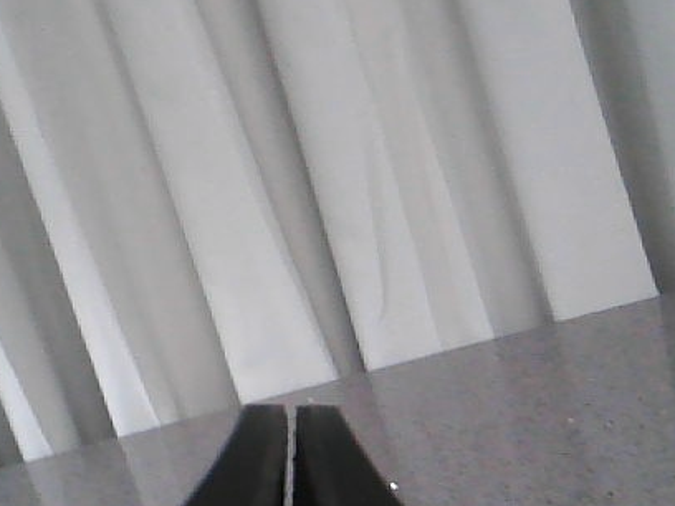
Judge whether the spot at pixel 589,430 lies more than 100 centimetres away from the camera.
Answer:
no
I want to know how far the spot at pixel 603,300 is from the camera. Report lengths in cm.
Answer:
about 75.8 centimetres
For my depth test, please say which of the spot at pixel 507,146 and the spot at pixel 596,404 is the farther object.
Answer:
the spot at pixel 507,146
